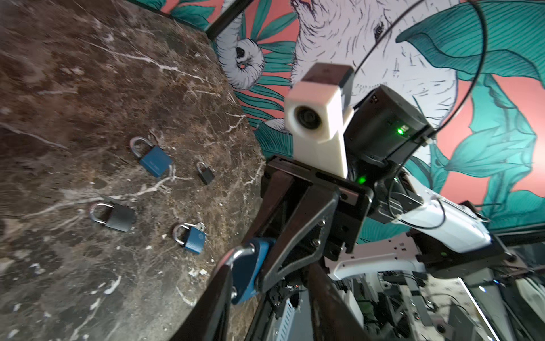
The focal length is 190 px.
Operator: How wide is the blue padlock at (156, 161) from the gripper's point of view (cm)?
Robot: 3.9 centimeters.
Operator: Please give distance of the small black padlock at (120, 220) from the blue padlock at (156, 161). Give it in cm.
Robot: 10.7 centimeters.
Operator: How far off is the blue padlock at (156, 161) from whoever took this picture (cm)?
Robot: 33.9 centimeters.
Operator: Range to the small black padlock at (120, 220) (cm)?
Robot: 26.9 centimeters.
